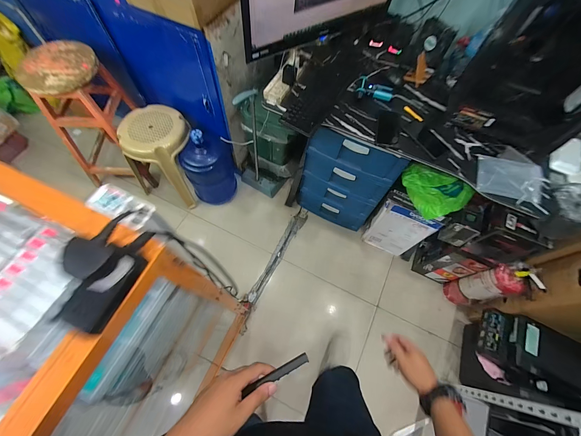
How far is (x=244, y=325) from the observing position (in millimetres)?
1362

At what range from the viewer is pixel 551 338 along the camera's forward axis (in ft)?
3.560

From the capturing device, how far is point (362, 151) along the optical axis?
1.014 metres

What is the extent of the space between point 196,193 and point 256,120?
0.605 m

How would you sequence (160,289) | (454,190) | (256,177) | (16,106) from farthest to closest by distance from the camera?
(16,106) → (256,177) → (454,190) → (160,289)

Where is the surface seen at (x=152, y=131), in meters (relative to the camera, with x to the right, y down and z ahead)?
(-0.686, -0.429, 1.294)

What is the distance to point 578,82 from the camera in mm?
813

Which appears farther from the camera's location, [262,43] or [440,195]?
[440,195]

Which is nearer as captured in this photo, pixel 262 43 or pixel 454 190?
pixel 262 43

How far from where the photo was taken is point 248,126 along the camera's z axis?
133.3cm

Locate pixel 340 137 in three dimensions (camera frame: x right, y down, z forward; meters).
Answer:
(0.199, -0.323, 1.039)

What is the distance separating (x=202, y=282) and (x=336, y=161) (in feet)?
2.659

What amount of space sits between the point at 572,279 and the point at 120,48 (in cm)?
214.9

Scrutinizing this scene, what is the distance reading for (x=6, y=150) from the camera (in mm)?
1740

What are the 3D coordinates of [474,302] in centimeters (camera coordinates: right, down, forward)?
(93.4, 43.0, 132.3)

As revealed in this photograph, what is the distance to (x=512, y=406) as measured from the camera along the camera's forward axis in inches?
35.18

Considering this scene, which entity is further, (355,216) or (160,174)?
(160,174)

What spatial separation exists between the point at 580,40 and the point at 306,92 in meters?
0.805

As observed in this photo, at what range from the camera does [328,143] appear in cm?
110.0

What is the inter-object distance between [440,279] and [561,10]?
1.199m

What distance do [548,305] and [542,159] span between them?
0.585 m

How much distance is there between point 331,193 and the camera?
1.383 m

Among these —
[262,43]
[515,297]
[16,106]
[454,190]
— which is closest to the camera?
[262,43]
